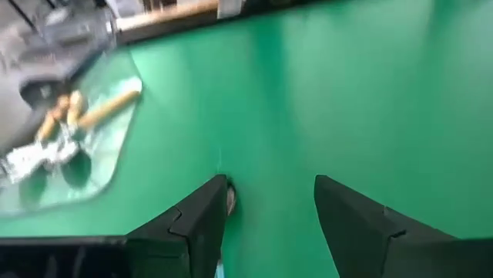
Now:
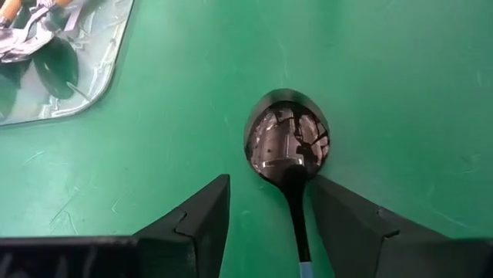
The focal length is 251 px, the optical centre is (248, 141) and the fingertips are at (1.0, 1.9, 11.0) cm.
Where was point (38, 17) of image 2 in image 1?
[66, 133]
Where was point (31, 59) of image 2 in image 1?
[58, 165]
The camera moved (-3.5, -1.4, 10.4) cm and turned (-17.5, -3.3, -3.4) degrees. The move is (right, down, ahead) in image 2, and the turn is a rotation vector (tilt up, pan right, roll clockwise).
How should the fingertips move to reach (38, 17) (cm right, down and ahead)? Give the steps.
In image 1: (66, 133)
Lens distortion: small
Corrected for the turn = (66, 133) rotated by (17.5, 3.3, 3.4) degrees = (80, 44)
Parallax in x = 80 - 38 = 42 px
Pixels from centre = 80 - 248 = -168 px
Depth = (focal length * move right - pixels from centre * move ahead) / parallax = (251 * (-3.5) - (-168) * 10.4) / 42 = (-878.5 - (-1747.2)) / 42 = 868.7 / 42 = 20.7 cm
Right of the camera: about -17.6 cm
Down from the camera: about -10.3 cm
Offset = (right, down, depth) - fingertips = (-17.6, -10.3, 20.7) - (1.0, 1.9, 11.0) = (-18.6, -12.2, 9.7) cm
Between the fingers? no
